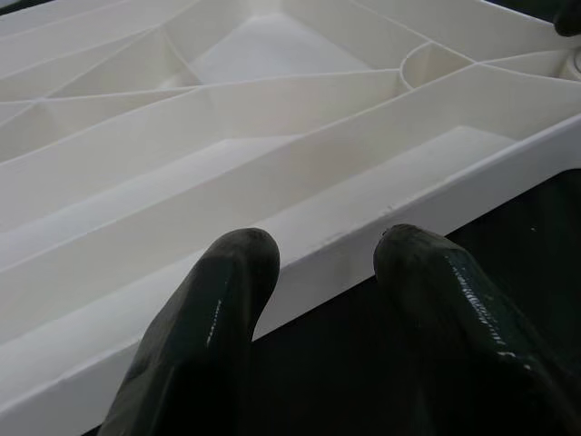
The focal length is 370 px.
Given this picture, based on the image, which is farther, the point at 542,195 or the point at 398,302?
the point at 542,195

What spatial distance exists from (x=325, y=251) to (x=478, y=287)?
0.155 feet

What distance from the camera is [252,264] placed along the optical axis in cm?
8.1

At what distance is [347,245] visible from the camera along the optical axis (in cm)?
10.7

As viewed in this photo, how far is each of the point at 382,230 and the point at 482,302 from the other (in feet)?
0.163

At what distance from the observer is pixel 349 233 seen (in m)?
0.104

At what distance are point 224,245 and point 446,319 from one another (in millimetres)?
46

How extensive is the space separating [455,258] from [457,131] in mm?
131

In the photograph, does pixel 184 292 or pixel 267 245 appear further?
pixel 267 245

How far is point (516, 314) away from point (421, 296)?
0.054 feet

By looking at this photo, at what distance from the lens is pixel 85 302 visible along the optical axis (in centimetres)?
14.2

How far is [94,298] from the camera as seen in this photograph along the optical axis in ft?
0.469

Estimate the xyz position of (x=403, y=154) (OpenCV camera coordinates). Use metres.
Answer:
(0.053, -0.031, 0.177)

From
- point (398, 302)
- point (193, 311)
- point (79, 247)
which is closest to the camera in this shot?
point (193, 311)

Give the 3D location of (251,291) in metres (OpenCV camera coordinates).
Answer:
(-0.009, 0.015, 0.076)

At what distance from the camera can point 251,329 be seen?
75 millimetres

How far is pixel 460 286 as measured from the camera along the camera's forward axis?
6.4 cm

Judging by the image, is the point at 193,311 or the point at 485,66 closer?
the point at 193,311

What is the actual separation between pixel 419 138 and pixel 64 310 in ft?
0.556

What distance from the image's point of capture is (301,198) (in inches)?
6.40

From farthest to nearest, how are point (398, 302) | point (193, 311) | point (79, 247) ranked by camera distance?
point (79, 247), point (398, 302), point (193, 311)

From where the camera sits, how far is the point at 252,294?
7.7cm

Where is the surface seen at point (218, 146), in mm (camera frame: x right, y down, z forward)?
(-42, -40, 205)
